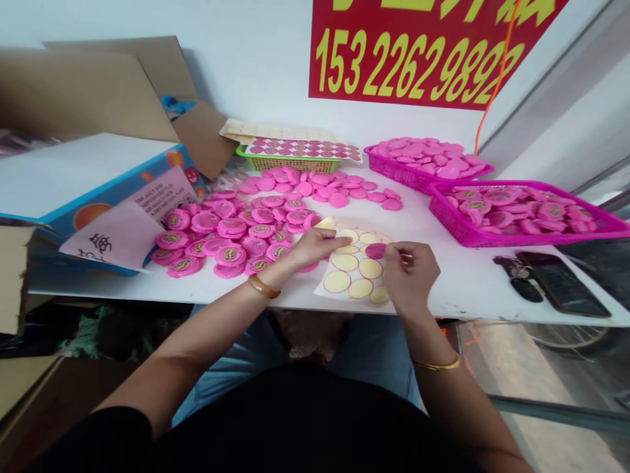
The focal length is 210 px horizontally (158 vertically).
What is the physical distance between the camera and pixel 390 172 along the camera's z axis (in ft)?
2.284

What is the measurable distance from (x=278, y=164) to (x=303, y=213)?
302 mm

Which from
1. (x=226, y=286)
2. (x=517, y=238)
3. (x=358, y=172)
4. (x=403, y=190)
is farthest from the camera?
(x=358, y=172)

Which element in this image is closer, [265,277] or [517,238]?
[265,277]

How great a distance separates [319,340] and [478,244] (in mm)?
856

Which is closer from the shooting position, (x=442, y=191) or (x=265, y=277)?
(x=265, y=277)

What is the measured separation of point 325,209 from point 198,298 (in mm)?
396

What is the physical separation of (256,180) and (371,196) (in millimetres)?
355

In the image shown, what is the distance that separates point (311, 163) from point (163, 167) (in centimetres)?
41.2

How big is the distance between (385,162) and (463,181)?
0.241 m

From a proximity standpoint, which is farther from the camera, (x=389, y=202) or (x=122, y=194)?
(x=389, y=202)

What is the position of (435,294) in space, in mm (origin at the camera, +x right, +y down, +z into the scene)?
(222, 143, 382)

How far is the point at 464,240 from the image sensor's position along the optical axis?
18.50 inches

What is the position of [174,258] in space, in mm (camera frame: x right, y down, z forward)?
(-274, 56, 400)

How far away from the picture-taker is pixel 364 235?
0.375 m

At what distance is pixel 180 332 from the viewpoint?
0.836 ft

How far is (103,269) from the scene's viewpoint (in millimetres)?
374

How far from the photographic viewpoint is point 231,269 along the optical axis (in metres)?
0.384

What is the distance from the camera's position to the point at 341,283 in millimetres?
289

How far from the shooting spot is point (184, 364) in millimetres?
237

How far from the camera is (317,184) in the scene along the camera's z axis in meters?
0.595

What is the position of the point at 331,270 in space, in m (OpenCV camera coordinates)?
(0.023, 0.063, 0.290)

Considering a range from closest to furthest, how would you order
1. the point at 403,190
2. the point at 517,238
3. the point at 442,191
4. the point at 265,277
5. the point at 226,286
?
the point at 265,277, the point at 226,286, the point at 517,238, the point at 442,191, the point at 403,190
